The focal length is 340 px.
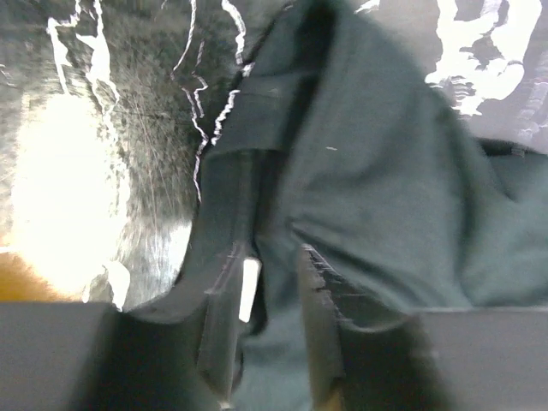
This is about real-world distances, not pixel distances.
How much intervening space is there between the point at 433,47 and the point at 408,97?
0.03 metres

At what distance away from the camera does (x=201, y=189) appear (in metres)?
0.15

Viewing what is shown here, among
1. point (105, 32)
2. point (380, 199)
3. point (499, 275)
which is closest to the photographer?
point (105, 32)

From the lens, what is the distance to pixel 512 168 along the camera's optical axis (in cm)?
19.9

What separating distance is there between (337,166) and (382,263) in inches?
2.53

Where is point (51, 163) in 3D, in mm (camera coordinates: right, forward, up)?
(-89, 132, 18)

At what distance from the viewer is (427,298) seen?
20.2 centimetres

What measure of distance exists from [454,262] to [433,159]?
6.9 centimetres

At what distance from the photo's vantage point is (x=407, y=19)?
0.496ft

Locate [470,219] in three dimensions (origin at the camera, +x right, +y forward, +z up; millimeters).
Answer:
(112, 190, -6)

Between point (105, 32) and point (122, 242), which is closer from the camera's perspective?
point (105, 32)

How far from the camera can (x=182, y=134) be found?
14.2 centimetres

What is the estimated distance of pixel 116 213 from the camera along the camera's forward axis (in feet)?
0.48

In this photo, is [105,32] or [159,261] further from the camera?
[159,261]

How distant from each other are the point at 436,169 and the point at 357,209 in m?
0.05

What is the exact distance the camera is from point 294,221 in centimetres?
16.0

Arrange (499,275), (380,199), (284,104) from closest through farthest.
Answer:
(284,104), (380,199), (499,275)

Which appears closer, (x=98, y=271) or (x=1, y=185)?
(x=1, y=185)

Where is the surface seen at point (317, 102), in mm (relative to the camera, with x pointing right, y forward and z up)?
(18, 142, 45)

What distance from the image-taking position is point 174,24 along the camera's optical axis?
0.412 ft

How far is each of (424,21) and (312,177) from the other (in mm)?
90

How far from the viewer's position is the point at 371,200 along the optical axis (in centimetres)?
16.8

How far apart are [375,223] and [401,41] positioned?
0.09 m
